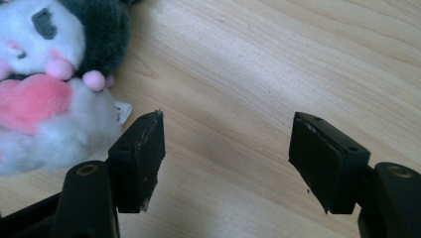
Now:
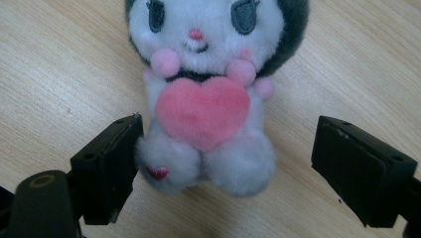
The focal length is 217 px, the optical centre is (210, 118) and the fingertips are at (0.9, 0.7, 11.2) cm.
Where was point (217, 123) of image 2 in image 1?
[28, 109]
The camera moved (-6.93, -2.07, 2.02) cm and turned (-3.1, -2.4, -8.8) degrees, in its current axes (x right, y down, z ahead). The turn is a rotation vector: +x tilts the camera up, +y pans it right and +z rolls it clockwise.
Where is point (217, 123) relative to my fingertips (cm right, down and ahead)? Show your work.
In image 1: (28, 109)
Lens distortion: small
Corrected for the turn = (28, 109) rotated by (3.1, 2.4, 8.8) degrees = (46, 71)
Shift in x = 46 − 217 = -171 px
Pixels from centre = 46 − 210 = -164 px
Depth = (focal length × move right − pixels from centre × move ahead) ÷ shift = (217 × (-6.93) − (-164) × 2.02) ÷ (-171) = (-1503.81 − (-331.28)) ÷ (-171) = -1172.53 ÷ (-171) = 6.9 cm
Right of the camera = (x − centre x) × depth ÷ focal length = (217 − 210) × 6.9 ÷ 217 = 0.2 cm
Down from the camera = (y − centre y) × depth ÷ focal length = (123 − 118) × 6.9 ÷ 217 = 0.2 cm
From the fingertips = (right, down, depth) − fingertips = (0.2, 0.2, 6.9) − (0.9, 0.7, 11.2) = (-0.7, -0.5, -4.3) cm
Between the fingers? no
